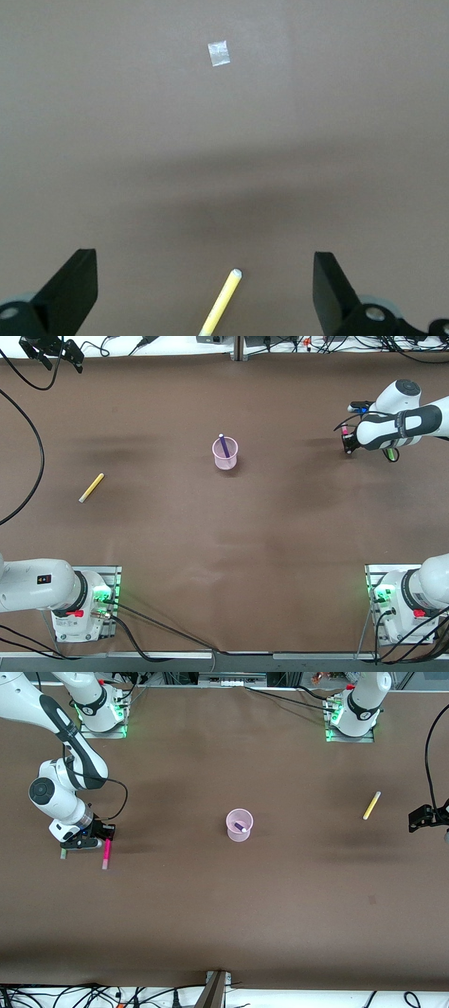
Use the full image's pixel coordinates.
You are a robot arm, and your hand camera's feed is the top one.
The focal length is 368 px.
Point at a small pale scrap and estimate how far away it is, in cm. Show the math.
Location: (220, 54)
Endpoints: (216, 41), (222, 64)
Apparent size = sqrt((222 - 216)^2 + (64 - 41)^2) = 24 px
Actual size ≈ 3.1 cm
Distance from the camera = focal length * actual size / apparent size = 368 * 3.1 / 24 = 47.5 cm
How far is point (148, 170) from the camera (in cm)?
49.8
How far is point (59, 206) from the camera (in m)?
0.506
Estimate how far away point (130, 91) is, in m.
0.489
